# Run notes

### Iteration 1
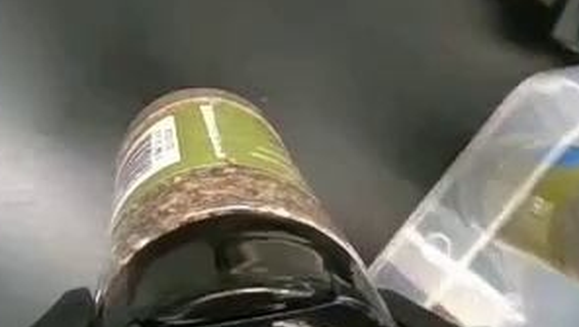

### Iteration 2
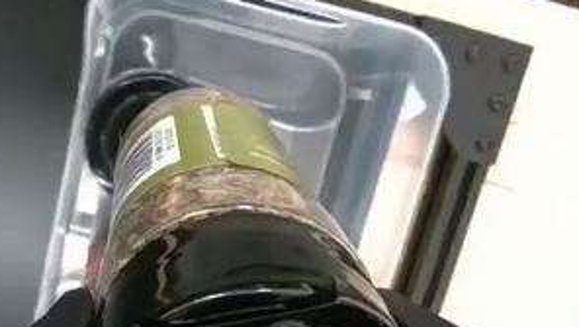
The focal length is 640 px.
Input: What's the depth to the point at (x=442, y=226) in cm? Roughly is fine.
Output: 35cm.
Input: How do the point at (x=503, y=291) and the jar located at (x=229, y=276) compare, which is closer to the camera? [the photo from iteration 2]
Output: The jar located at (x=229, y=276).
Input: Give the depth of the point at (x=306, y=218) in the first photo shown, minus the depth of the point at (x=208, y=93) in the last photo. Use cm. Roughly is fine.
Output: -6cm.
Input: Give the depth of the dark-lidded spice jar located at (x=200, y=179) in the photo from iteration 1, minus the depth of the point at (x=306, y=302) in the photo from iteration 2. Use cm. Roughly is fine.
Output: 3cm.
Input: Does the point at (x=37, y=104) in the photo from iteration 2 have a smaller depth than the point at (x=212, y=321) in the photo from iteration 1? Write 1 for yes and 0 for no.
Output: 0
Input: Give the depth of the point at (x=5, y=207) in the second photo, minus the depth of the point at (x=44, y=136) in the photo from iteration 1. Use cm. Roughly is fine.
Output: 6cm.
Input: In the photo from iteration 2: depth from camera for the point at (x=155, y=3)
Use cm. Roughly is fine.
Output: 27cm.
